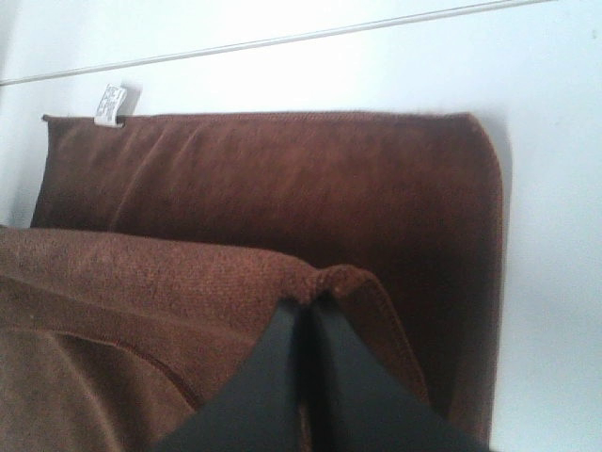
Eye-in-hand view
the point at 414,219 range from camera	21.0 cm
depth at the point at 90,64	35.2 cm
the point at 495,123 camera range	20.3 cm
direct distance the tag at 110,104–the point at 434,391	27.1 cm
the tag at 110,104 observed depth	32.7 cm
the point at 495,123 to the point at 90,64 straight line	29.0 cm
